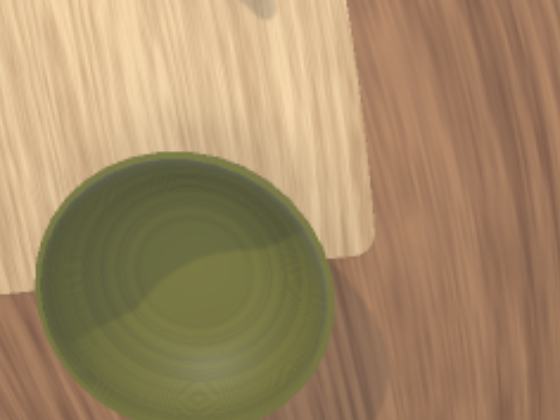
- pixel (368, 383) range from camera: 31 centimeters
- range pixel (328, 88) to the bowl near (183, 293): 12 centimeters
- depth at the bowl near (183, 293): 30 centimeters
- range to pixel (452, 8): 26 centimeters
